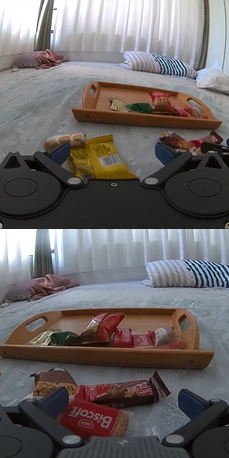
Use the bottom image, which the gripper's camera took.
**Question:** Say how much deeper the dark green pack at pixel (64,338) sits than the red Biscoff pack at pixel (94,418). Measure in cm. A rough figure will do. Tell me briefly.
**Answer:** by 15 centimetres

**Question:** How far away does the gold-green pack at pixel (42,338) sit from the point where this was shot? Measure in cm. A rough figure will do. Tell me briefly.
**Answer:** Depth: 32 centimetres.

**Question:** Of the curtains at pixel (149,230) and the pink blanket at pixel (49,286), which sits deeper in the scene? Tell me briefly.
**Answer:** The curtains is the more distant one.

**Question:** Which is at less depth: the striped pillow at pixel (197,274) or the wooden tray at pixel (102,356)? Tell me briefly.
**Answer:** The wooden tray is in front.

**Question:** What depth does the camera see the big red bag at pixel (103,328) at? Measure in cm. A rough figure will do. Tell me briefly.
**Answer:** Its depth is about 28 centimetres.

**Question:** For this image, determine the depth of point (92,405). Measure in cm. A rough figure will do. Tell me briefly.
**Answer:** Its depth is about 15 centimetres.

